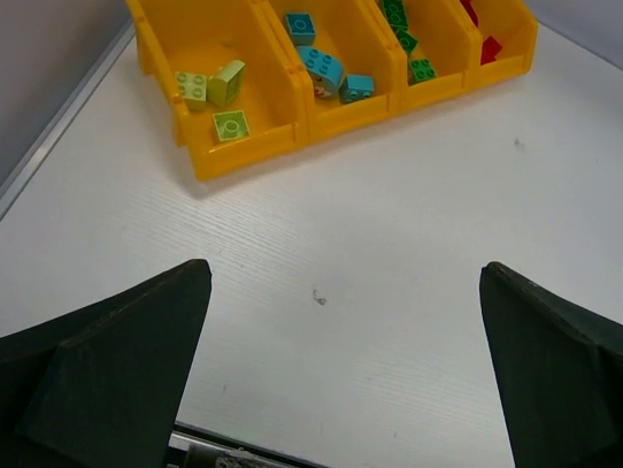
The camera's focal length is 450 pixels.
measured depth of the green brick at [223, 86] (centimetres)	44.6
